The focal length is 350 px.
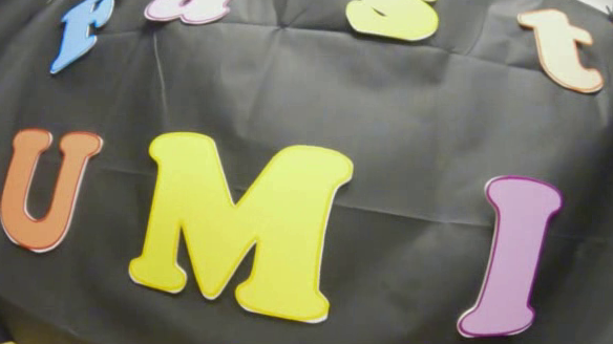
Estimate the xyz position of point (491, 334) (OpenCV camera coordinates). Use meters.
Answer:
(0.350, 0.333, 0.489)

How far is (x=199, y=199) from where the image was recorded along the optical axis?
0.58 meters

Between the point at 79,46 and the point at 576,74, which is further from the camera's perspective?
the point at 79,46

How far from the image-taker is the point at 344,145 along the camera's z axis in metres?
0.59

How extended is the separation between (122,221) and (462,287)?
663 mm

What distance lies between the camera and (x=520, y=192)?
53.5cm

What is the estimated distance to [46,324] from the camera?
1.696 feet

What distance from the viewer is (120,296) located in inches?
21.98

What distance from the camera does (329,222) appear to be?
555 mm

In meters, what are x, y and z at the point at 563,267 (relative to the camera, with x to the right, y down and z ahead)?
(0.510, 0.193, 0.497)

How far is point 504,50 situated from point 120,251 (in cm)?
95.4

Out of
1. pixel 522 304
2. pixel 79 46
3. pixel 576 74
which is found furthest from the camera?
pixel 79 46

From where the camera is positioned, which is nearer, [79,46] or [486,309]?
[486,309]

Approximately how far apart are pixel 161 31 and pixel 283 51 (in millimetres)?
325

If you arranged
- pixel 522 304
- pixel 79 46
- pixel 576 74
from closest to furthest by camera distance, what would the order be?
pixel 522 304, pixel 576 74, pixel 79 46

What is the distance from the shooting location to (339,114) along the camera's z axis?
24.07 inches

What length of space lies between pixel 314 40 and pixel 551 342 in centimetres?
87.9

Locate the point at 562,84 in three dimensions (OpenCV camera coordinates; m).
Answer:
(0.561, -0.255, 0.573)

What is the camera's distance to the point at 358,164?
580mm

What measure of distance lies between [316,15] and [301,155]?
0.39 metres

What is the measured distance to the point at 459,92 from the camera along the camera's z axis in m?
0.61

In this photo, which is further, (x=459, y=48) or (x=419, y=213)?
(x=459, y=48)

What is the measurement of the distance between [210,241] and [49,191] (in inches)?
17.22
